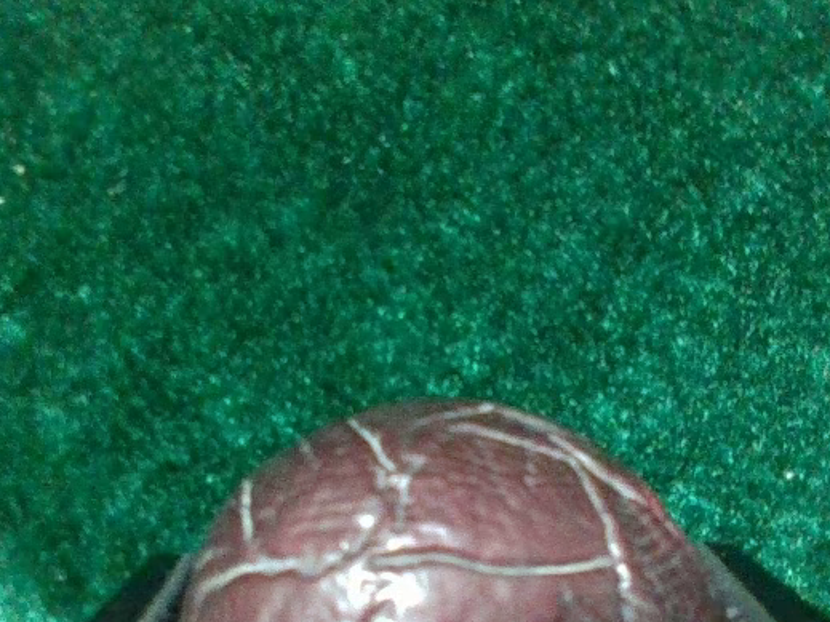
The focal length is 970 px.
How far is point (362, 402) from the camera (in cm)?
13.6
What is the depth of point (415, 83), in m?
0.131
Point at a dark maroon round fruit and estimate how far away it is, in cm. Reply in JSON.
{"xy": [368, 571], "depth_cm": 8.2}
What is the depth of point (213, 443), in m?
0.136
